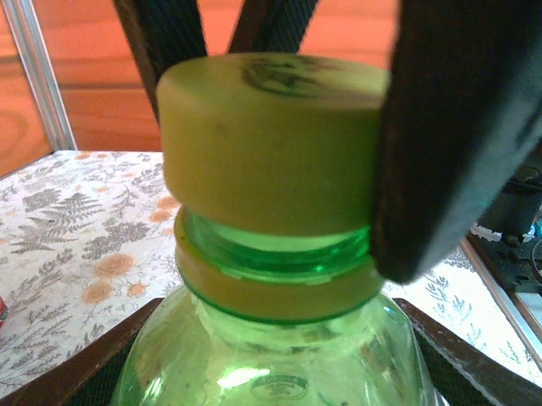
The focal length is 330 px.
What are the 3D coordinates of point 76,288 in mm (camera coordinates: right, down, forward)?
(-195, 87, 327)

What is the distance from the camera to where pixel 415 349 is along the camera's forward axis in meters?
0.074

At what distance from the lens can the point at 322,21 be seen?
57.4 centimetres

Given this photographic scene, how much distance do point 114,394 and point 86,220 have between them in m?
0.437

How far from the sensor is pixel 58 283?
13.15 inches

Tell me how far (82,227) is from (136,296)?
0.171 metres

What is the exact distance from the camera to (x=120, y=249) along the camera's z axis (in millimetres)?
384

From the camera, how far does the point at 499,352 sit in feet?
0.842

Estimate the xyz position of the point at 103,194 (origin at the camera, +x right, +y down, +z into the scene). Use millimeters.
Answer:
(-261, -13, 511)

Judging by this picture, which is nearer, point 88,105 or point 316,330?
point 316,330

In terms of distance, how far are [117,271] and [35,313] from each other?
0.078m

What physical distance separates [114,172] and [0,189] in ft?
0.569

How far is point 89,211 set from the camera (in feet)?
1.523

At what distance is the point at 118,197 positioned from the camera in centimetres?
49.9

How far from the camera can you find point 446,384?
0.205ft

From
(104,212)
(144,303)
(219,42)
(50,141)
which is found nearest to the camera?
(144,303)

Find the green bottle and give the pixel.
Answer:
(271, 355)

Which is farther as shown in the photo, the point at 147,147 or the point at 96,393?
the point at 147,147
